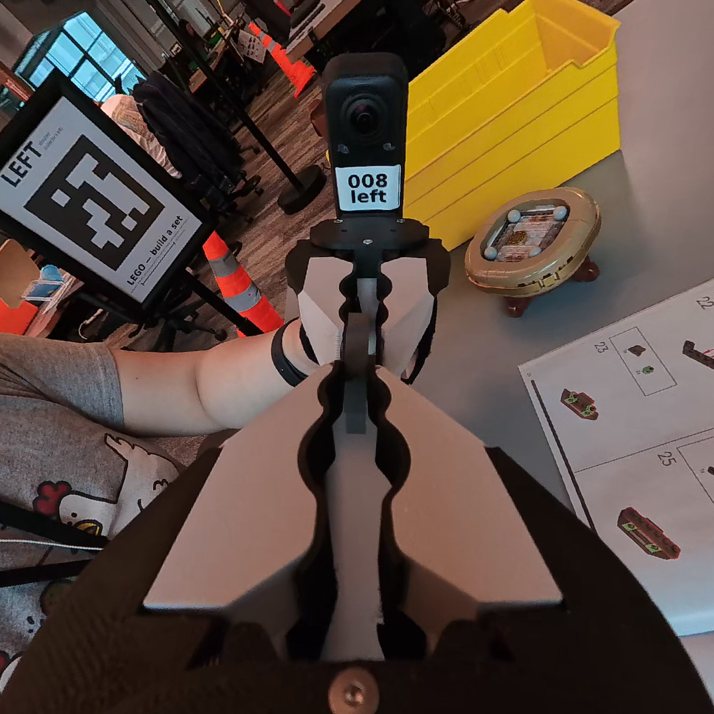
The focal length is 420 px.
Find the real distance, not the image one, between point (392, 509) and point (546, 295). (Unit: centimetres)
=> 32.7 centimetres
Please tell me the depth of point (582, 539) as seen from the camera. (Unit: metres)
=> 0.070 metres
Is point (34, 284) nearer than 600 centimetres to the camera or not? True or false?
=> true
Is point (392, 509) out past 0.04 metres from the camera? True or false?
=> true
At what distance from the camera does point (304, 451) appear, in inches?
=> 3.6 inches
